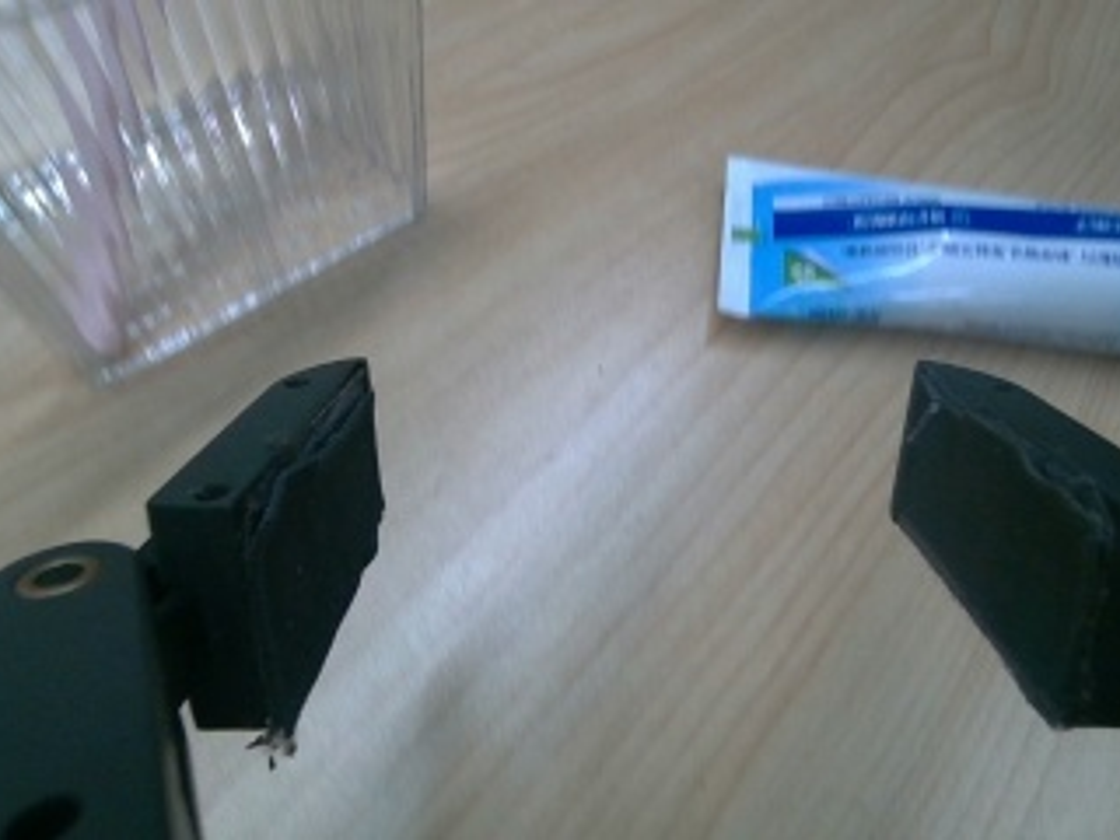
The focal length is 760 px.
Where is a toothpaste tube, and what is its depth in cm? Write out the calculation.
Location: (852, 250)
Edges: (1023, 339), (1037, 204)
Size in the image = √((1037 − 1023)² + (339 − 204)²) = 136 px
True size ≈ 3.6 cm
Distance = focal length × true size / size in the image = 760 × 3.6 / 136 = 20.1 cm
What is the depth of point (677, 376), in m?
0.195
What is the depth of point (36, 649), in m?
0.060
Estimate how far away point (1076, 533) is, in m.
0.074
